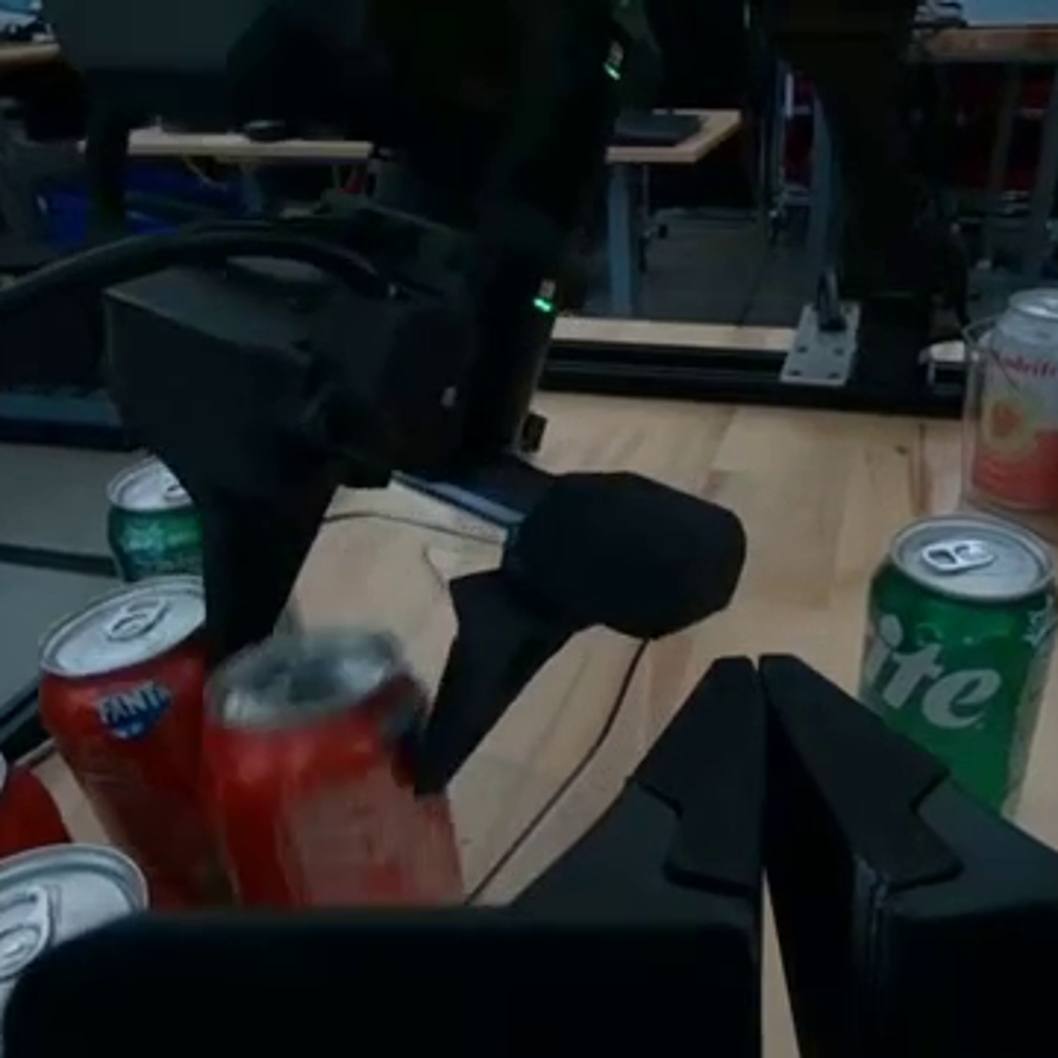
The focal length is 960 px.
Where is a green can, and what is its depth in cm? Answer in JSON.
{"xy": [965, 601], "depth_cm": 31.1}
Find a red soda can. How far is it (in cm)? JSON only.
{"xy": [339, 841], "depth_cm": 25.5}
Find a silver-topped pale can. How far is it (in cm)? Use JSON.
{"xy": [39, 897], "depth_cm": 21.1}
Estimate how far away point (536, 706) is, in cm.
45.0
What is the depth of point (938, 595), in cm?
31.4
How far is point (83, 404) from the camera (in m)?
2.882
